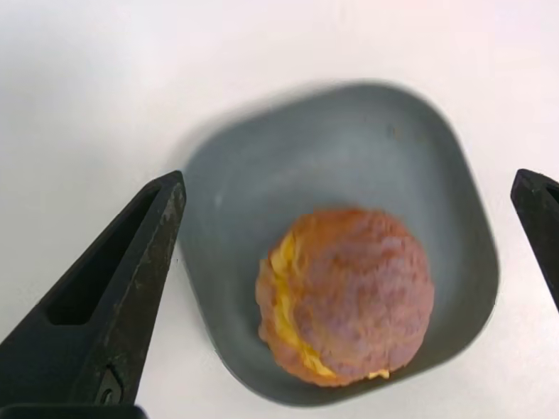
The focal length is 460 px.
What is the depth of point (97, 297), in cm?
8.4
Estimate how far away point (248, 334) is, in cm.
22.9
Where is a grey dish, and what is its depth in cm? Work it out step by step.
Location: (356, 145)
Edge pixels: (194, 291), (478, 197)
Apparent size = √((478 − 194)² + (291 − 197)²) = 299 px
Actual size ≈ 14.3 cm
Distance from the camera = focal length × actual size ÷ apparent size = 460 × 14.3 ÷ 299 = 22.0 cm
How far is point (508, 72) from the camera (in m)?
0.237
